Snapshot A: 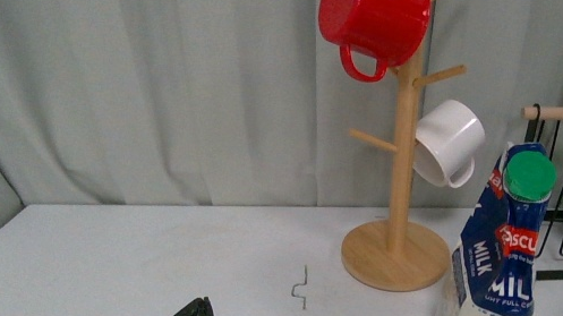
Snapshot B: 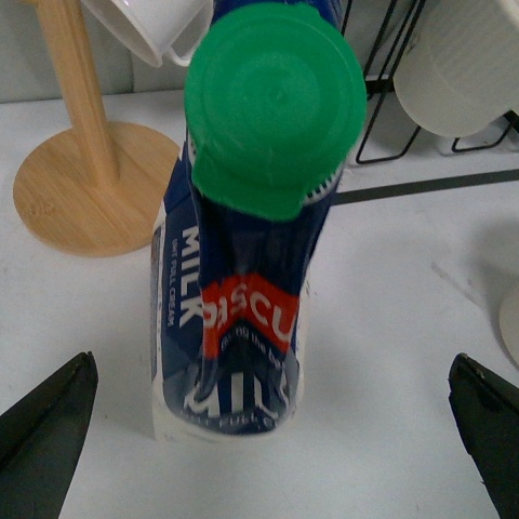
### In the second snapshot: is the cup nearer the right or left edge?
left

